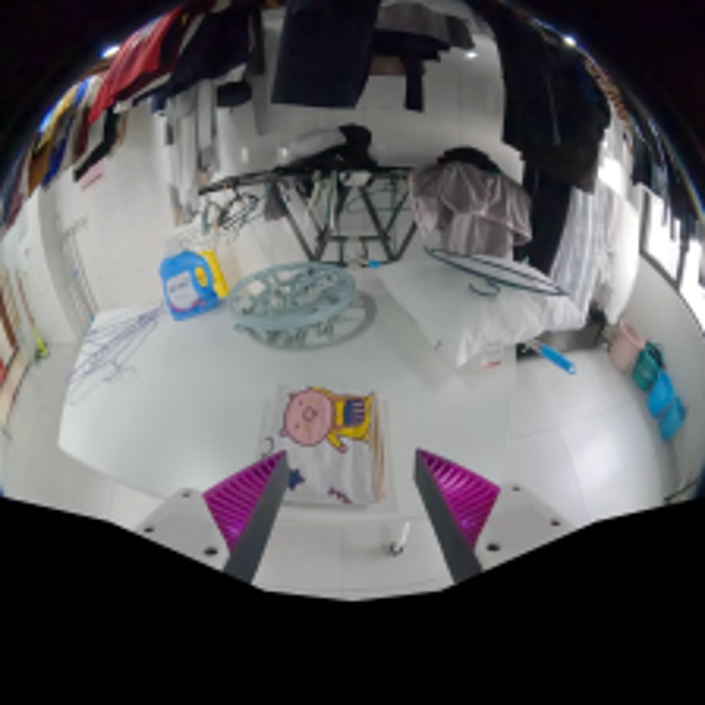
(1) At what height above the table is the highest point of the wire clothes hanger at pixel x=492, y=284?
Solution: It reaches 6.1 inches.
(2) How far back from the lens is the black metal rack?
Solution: Close to 40.3 inches.
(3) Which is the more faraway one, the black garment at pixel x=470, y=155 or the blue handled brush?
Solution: That's the black garment.
